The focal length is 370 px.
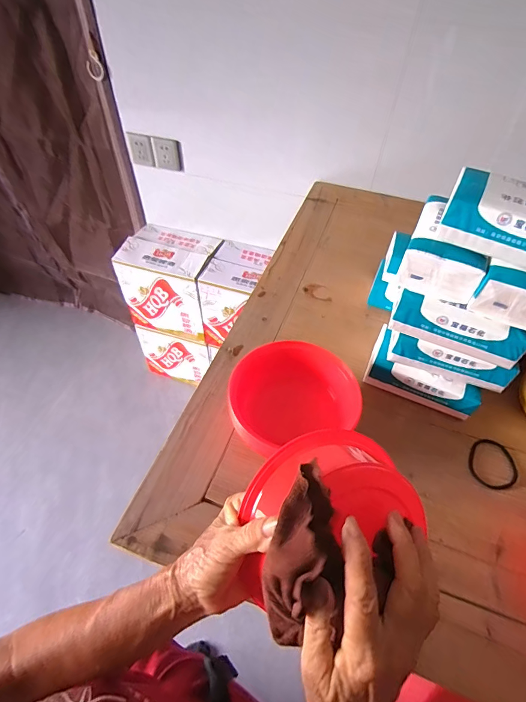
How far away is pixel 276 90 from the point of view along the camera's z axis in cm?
103.7

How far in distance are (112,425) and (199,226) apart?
84.7cm

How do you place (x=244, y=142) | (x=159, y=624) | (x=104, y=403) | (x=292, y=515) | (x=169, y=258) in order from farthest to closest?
(x=104, y=403)
(x=169, y=258)
(x=244, y=142)
(x=159, y=624)
(x=292, y=515)

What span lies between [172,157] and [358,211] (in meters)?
0.62

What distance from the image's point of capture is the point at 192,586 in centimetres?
29.1

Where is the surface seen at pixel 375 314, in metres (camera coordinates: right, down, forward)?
(0.210, -0.069, 0.694)

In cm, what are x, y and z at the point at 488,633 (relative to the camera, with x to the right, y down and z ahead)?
(24.2, 30.3, 40.0)

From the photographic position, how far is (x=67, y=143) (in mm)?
1238

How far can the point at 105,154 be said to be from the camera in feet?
4.10

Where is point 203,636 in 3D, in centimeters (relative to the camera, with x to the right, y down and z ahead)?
(-16.9, 80.6, 105.3)

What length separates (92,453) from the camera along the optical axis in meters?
1.39

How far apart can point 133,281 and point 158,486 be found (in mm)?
932

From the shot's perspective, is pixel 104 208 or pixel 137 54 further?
pixel 104 208

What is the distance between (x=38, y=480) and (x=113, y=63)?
1.34m

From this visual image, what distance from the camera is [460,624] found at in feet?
1.33

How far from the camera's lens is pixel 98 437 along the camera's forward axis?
56.71 inches

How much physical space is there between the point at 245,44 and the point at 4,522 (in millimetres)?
1637

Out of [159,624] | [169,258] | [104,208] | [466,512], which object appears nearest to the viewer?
[159,624]

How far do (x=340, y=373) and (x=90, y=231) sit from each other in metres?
1.43

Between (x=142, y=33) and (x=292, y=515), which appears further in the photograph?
(x=142, y=33)

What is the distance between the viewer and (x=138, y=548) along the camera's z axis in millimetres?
435

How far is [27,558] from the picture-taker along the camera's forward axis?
118.6cm

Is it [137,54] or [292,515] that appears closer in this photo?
[292,515]
